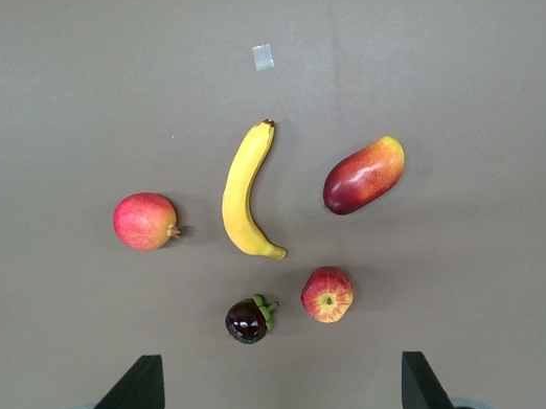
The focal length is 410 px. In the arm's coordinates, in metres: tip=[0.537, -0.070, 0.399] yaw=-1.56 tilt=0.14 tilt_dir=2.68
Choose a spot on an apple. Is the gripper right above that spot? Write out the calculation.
Apple: at (326, 296)
Where the gripper would land: (321, 196)
Error right in the picture ≈ 0.007 m
Error up in the picture ≈ -0.128 m
Picture right, in the arm's axes = (cos(yaw), sin(yaw)) = (cos(-1.56), sin(-1.56)) = (0.011, -1.000)
Picture up, in the arm's axes = (-sin(yaw), cos(yaw)) = (1.000, 0.011)
Move = error right × picture right + error up × picture up = 0.007 × (0.011, -1.000) + (-0.128) × (1.000, 0.011) = (-0.128, -0.008) m
New position = tip + move = (0.537, -0.070) + (-0.128, -0.008) = (0.409, -0.078) m
Distance to move = √((-0.128)² + (-0.008)²) = 0.128 m
Lined up (within 0.02 m)? 0.128 ≥ 0.02, so no
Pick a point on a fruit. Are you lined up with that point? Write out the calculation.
Fruit: at (368, 173)
Where the gripper would land: (321, 196)
Error right in the picture ≈ 0.060 m
Error up in the picture ≈ 0.032 m
Picture right, in the arm's axes = (cos(yaw), sin(yaw)) = (cos(-1.56), sin(-1.56)) = (0.011, -1.000)
Picture up, in the arm's axes = (-sin(yaw), cos(yaw)) = (1.000, 0.011)
Move = error right × picture right + error up × picture up = 0.060 × (0.011, -1.000) + 0.032 × (1.000, 0.011) = (0.033, -0.060) m
New position = tip + move = (0.537, -0.070) + (0.033, -0.060) = (0.570, -0.130) m
Distance to move = √(0.033² + (-0.060)²) = 0.068 m
Lined up (within 0.02 m)? 0.068 ≥ 0.02, so no
